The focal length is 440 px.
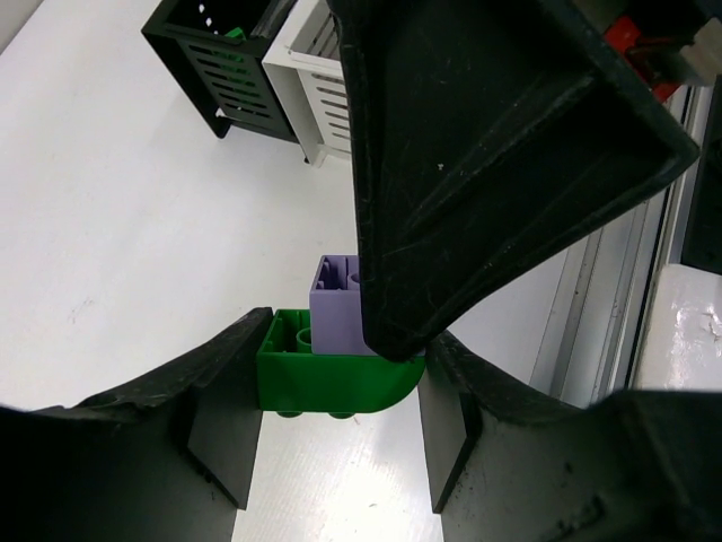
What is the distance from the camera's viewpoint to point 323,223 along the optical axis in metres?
0.394

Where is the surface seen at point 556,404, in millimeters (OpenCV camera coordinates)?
(34, 22, 75)

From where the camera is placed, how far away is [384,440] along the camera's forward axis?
0.324m

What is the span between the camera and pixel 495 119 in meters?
0.085

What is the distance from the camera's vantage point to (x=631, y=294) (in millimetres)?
344

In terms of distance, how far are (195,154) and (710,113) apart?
467 mm

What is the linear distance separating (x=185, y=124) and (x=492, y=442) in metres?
0.481

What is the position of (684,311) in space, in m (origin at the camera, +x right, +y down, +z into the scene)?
(0.235, 0.026, 0.318)

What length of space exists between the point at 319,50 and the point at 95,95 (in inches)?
12.61

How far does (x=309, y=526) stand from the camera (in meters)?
0.312

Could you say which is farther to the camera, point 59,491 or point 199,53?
point 199,53

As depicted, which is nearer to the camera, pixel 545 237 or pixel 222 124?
pixel 545 237

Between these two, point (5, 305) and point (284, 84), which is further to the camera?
point (5, 305)

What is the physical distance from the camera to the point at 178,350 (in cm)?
37.3

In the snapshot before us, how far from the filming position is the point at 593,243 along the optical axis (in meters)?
0.362

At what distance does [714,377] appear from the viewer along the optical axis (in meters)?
0.301

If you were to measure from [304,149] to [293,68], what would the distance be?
10.4cm

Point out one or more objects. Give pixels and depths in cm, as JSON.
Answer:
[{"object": "black bin", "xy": [209, 67], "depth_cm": 35.0}, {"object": "white bin", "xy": [322, 80], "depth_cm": 30.9}, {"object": "green brick", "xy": [327, 382], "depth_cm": 12.5}, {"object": "lavender brick", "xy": [335, 307], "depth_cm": 11.9}]
